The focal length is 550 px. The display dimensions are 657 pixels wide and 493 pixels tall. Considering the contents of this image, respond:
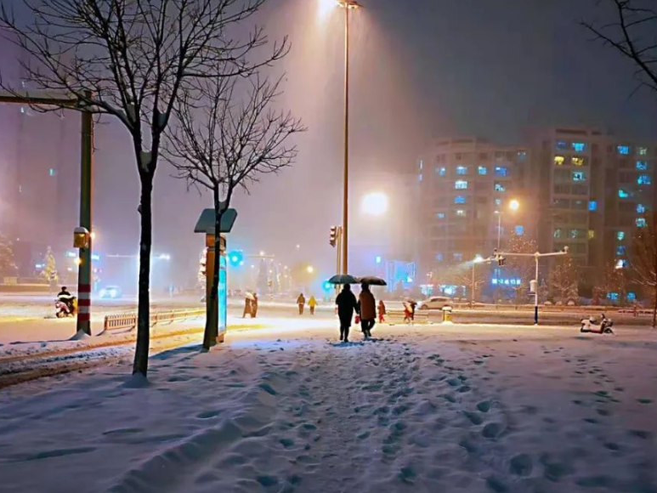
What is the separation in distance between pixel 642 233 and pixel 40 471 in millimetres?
47141

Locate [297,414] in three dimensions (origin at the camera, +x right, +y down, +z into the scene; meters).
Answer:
(-0.41, 2.20, 7.23)

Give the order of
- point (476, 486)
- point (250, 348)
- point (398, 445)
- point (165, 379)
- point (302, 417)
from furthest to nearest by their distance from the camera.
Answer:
point (250, 348) > point (165, 379) > point (302, 417) > point (398, 445) > point (476, 486)

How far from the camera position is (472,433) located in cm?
614

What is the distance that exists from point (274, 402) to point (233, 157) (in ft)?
26.1

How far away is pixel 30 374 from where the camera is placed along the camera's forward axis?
10.4m

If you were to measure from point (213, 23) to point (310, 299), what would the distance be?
2981cm

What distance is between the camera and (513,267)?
73935 millimetres

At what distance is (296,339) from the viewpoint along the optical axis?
1688cm

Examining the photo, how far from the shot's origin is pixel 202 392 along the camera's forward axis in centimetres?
804

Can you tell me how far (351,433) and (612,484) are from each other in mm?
2852

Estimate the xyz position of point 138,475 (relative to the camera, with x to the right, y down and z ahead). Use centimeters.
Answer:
(-150, 181, 439)

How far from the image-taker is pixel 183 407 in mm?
6986

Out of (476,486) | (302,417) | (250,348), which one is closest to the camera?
(476,486)

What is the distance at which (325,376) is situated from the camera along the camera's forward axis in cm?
1013

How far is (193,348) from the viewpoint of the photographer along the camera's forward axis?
43.9ft

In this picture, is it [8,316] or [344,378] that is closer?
[344,378]

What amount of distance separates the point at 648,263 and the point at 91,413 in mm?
40819

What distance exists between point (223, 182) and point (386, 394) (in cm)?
782

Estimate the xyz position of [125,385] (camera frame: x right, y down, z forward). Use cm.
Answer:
(-305, 209, 833)

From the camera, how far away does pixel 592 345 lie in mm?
14084

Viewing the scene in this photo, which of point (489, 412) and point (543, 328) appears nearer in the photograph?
point (489, 412)

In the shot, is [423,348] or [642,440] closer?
[642,440]
